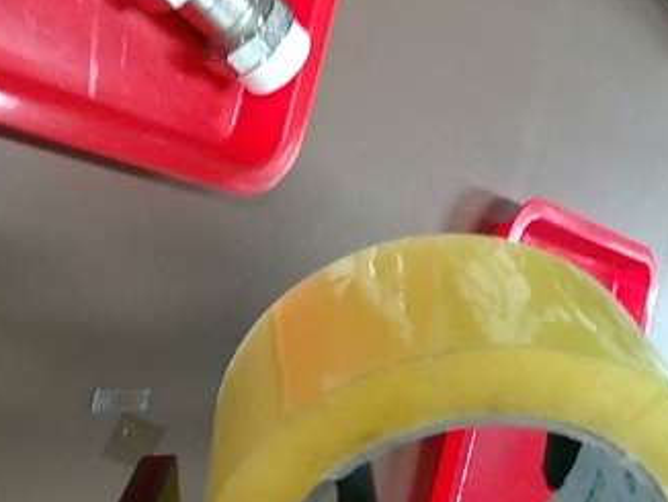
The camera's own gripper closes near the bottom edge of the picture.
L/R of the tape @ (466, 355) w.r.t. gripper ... Right.
